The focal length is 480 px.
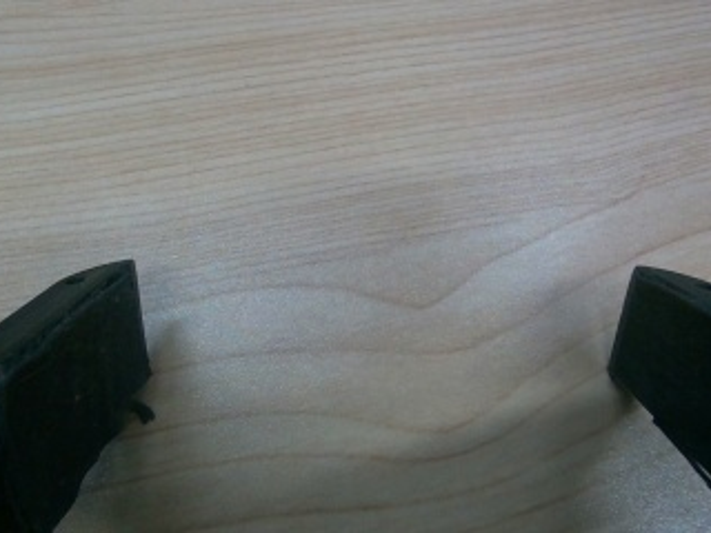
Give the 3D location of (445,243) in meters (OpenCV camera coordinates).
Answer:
(0.020, -0.005, 0.107)

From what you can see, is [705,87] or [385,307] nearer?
[385,307]

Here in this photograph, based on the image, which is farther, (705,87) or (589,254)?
(705,87)

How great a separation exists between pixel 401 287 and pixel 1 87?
11.4cm

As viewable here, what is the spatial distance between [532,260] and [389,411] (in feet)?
0.149

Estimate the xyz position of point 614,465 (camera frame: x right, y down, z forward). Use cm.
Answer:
(4.8, 3.7, 9.1)

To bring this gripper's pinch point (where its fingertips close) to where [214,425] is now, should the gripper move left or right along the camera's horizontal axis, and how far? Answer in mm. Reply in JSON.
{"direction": "left", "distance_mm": 31}

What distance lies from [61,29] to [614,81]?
0.150m

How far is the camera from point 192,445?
0.289 ft

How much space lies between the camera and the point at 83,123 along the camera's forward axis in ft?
0.380

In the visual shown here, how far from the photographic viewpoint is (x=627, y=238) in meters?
0.109

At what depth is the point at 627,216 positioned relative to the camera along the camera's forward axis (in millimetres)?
112

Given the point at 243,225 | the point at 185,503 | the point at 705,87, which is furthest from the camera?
the point at 705,87

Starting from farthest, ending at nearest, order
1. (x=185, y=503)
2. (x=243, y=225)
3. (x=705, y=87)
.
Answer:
(x=705, y=87) → (x=243, y=225) → (x=185, y=503)

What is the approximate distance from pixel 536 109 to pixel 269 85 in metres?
0.068

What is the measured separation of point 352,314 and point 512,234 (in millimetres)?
40

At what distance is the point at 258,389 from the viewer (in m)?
0.093

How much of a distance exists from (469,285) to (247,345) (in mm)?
48

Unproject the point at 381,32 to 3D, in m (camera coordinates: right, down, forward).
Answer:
(0.007, -0.065, 0.134)

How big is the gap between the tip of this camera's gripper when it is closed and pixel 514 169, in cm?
4.5

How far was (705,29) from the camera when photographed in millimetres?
140

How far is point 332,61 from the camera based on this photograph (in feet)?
0.421

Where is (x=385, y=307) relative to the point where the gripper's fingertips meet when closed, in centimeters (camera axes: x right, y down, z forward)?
(0.2, 0.1, -1.3)

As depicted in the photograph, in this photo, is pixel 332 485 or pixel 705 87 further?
pixel 705 87

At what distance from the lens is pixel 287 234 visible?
4.19 inches

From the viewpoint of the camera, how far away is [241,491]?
0.086m

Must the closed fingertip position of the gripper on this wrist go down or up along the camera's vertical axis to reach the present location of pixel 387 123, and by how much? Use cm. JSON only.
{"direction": "up", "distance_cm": 4.3}
